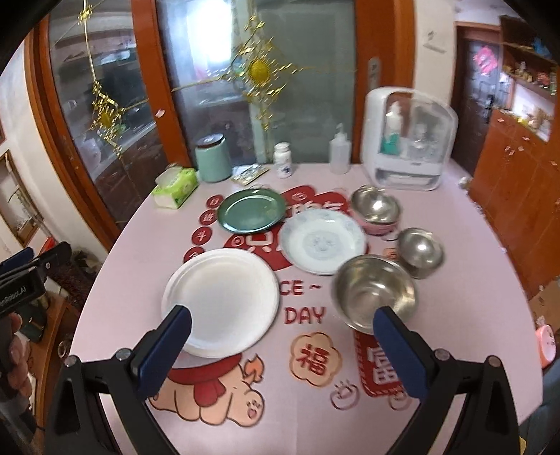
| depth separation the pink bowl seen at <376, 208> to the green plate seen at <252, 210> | 7.9 cm |
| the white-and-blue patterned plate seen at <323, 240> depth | 46.4 cm |
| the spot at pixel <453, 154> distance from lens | 234.0 cm |
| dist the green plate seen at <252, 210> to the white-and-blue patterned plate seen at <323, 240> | 20.1 cm |
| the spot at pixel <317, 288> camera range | 39.0 cm |
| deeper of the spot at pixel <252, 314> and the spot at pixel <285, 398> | The spot at pixel <252, 314> |
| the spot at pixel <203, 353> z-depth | 29.3 cm |
